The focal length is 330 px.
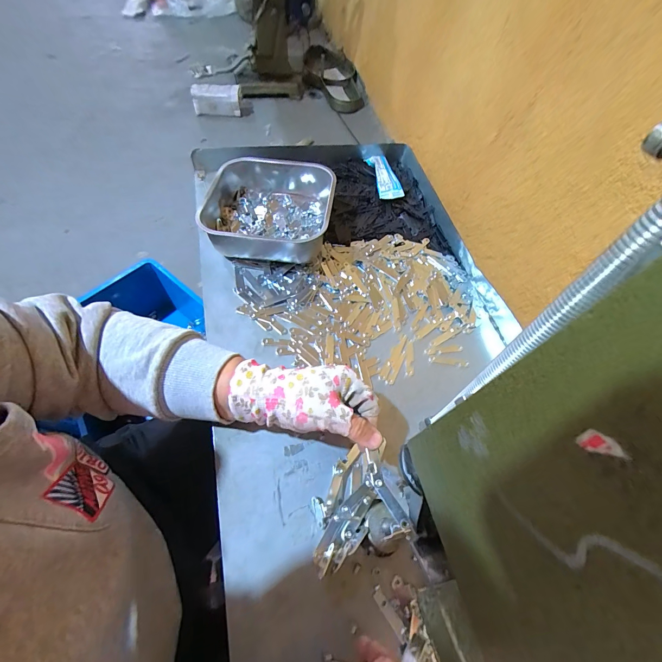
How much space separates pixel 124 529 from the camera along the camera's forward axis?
275 millimetres

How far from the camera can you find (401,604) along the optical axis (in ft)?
0.967

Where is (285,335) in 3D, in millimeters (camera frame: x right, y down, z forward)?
(-59, 6, 425)

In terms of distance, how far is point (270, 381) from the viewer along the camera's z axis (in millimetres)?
298

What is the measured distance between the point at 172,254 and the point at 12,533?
1633 millimetres

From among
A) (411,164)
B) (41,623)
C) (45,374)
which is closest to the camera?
(41,623)

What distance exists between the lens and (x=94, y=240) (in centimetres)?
153.8

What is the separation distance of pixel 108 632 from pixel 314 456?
201 mm

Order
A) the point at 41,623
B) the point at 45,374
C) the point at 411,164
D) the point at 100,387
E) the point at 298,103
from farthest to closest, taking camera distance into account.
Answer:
the point at 298,103
the point at 411,164
the point at 100,387
the point at 45,374
the point at 41,623

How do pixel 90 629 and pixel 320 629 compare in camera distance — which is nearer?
pixel 90 629

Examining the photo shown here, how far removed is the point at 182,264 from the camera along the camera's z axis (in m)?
1.649

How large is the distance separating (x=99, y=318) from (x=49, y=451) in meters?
0.125

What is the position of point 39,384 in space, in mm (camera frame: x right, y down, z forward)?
(-233, 43, 262)

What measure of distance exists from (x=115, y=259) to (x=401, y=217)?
5.056 ft

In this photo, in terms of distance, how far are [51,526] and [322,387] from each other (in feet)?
0.687

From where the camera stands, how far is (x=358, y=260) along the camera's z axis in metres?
0.497

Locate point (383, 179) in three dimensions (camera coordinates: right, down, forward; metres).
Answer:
(0.093, -0.266, 0.576)

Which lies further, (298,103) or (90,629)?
(298,103)

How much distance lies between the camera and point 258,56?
2.098 m

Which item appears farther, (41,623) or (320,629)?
(320,629)

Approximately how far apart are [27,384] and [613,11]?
1.501 meters

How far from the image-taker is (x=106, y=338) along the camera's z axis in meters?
0.306

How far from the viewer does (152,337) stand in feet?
1.018
